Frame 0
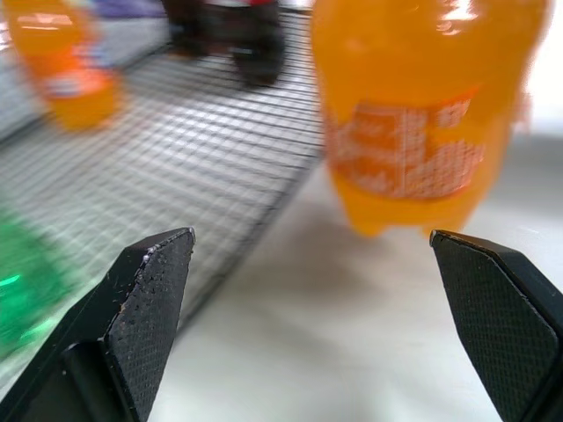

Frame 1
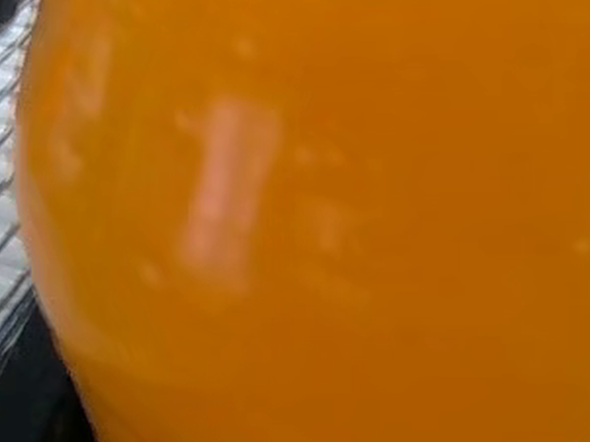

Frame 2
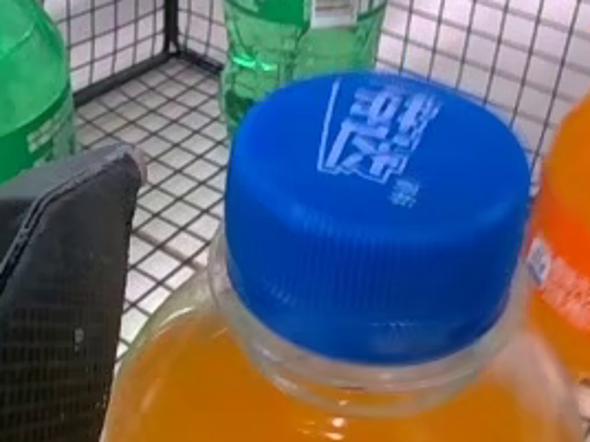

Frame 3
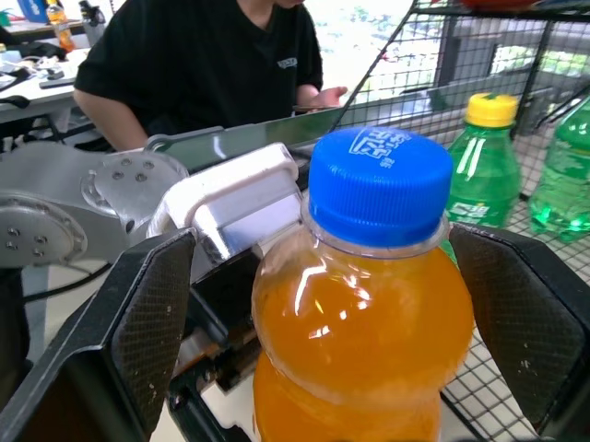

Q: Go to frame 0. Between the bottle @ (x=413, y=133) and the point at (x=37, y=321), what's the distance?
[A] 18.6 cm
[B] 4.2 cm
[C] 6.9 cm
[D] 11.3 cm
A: A
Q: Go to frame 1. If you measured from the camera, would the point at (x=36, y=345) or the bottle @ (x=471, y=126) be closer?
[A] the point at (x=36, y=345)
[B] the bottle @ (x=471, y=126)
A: B
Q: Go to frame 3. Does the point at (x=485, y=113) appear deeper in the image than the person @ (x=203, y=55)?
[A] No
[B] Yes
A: A
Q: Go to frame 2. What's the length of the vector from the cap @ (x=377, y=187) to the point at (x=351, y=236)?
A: 0.7 cm.
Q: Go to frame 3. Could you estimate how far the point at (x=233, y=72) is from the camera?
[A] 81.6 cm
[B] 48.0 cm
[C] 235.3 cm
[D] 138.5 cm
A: A
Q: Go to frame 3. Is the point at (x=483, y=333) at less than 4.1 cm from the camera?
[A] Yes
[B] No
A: B
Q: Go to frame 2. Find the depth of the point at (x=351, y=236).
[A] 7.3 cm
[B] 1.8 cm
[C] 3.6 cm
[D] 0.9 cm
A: A
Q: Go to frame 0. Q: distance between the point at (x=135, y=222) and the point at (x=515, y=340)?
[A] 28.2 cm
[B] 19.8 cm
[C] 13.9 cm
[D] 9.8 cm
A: B
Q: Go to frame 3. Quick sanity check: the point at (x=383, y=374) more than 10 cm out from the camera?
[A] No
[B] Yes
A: A
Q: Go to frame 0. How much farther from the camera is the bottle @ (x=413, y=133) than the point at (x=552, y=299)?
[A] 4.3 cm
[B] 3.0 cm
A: B
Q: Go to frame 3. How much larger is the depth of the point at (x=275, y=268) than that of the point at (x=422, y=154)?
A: 2.3 cm.
